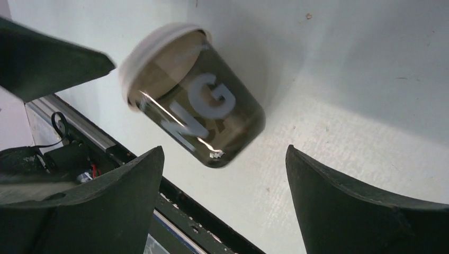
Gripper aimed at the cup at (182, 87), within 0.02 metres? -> No.
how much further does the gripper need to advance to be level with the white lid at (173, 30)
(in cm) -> Looking down the gripper's axis, the fingertips are behind the white lid at (173, 30) by 7.1 centimetres.
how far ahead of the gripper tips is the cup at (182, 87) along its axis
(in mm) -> The gripper's remaining advance to be level with the cup at (182, 87) is 37 millimetres.
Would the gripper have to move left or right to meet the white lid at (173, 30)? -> Relative to the end effector, the white lid at (173, 30) falls on the left.
